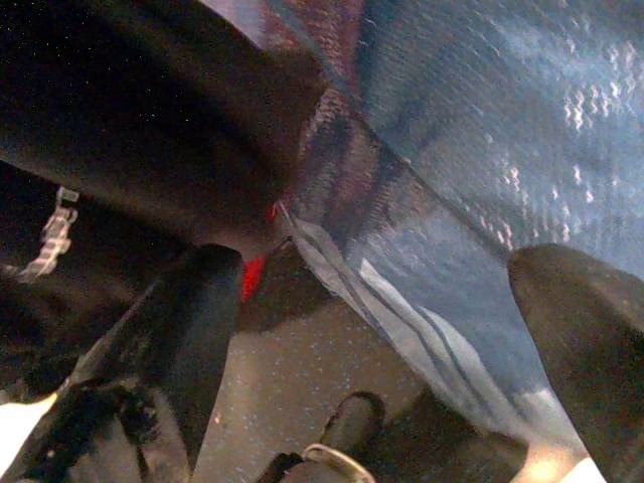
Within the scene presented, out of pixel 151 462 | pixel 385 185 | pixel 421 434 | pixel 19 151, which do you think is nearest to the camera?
pixel 151 462

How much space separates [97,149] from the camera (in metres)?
0.095

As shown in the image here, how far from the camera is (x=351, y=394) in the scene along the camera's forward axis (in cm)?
60.6

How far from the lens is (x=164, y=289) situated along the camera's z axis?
71 millimetres

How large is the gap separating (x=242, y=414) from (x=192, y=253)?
65.0 cm

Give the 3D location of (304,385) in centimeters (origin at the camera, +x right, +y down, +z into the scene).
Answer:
(-2.8, 23.0, 63.0)

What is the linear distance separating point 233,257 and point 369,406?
1.872 ft

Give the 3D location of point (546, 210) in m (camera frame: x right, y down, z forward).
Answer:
(0.084, -0.010, 0.153)

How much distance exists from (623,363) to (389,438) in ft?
1.834

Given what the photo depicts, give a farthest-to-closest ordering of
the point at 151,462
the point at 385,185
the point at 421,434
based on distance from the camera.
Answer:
the point at 421,434
the point at 385,185
the point at 151,462

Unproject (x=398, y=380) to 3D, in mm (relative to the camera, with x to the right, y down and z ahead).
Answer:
(110, 208, 590)

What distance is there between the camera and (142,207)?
10.9 centimetres

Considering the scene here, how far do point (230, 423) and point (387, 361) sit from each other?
281 mm

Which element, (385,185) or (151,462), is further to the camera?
(385,185)

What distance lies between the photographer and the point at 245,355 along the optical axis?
67.2 cm

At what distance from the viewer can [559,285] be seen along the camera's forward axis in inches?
3.25

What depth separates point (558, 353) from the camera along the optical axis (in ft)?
0.260

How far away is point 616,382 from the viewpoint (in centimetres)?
6.9

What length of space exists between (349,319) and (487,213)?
461 mm

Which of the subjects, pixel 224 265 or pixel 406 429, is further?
pixel 406 429

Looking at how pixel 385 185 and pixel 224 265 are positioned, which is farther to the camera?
pixel 385 185

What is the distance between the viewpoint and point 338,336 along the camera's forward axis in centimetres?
62.6

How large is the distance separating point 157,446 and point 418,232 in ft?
0.687
